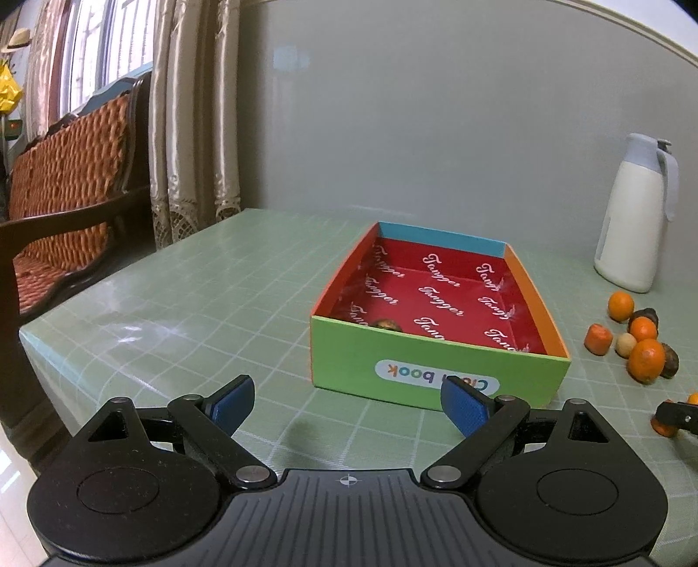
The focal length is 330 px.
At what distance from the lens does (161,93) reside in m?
0.50

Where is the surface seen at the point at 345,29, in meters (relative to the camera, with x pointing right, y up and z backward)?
(-0.008, 0.555, -0.489)

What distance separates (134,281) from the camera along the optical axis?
344 millimetres

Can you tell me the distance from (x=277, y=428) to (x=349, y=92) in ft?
2.03

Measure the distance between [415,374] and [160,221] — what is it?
2.194 ft

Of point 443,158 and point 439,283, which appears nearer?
point 439,283

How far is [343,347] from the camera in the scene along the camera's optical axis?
0.643ft

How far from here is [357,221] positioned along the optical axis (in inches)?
23.88

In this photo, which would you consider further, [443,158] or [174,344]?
[443,158]

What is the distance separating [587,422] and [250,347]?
23.5 cm

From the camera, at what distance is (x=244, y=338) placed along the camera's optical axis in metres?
0.26

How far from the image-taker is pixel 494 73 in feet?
1.46

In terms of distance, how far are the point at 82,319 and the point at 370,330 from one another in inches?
12.12

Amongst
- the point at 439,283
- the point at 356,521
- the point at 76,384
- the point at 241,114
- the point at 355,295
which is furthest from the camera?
the point at 241,114

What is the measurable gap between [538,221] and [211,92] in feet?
2.42

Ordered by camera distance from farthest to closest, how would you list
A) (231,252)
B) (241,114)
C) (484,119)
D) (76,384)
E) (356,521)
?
(241,114), (484,119), (231,252), (76,384), (356,521)

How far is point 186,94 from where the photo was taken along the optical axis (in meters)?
0.52

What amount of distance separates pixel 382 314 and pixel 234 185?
0.54 metres

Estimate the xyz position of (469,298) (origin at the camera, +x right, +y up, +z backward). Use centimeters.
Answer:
(13.5, 0.3, -34.8)

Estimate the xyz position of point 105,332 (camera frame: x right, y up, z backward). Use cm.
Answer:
(-23.4, -2.9, -24.9)

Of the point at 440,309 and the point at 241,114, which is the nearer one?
the point at 440,309

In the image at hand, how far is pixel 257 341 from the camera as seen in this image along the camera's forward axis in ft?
0.86

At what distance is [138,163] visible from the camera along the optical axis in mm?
628
